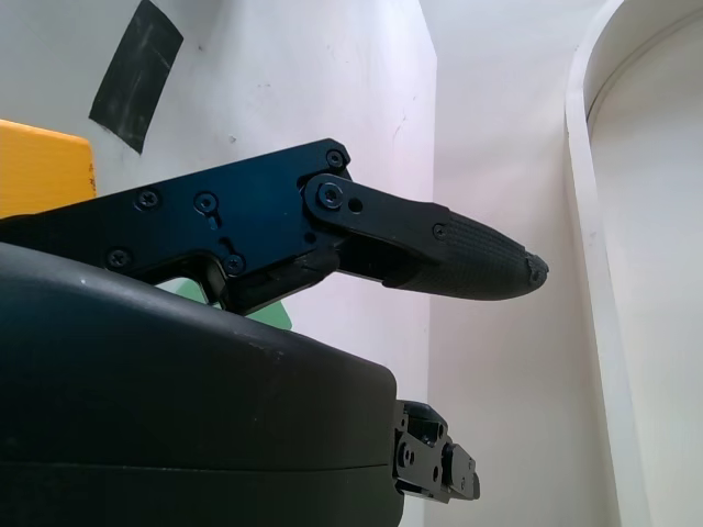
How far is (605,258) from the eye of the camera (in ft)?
2.087

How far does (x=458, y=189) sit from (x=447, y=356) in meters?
0.317

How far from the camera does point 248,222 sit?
8.6 centimetres

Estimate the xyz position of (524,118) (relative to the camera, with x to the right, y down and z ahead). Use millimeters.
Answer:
(321, -287, 843)

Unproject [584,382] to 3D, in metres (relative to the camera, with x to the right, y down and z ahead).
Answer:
(0.341, 0.180, 0.653)

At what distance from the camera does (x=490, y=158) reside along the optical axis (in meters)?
0.832

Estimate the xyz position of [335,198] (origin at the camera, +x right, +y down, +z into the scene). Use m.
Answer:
(-0.005, -0.014, 0.092)

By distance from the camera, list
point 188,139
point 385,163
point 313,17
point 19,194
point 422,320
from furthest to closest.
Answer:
point 422,320 > point 385,163 > point 313,17 > point 188,139 > point 19,194

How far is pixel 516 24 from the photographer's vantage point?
89.8cm

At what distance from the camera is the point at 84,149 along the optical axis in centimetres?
14.2

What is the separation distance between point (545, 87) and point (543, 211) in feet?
0.884

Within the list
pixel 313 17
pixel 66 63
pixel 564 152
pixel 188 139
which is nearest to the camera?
pixel 66 63

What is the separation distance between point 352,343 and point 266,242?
0.367 meters

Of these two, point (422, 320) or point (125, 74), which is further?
point (422, 320)

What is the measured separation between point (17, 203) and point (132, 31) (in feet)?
0.460

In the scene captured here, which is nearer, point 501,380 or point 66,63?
point 66,63

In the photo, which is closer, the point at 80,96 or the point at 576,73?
the point at 80,96

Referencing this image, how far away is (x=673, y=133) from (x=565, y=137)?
197mm

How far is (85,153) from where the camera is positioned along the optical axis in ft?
0.467

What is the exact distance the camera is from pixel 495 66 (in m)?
0.888

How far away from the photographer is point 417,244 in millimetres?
96

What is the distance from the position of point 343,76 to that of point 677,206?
62.2 centimetres

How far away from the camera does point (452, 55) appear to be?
915mm
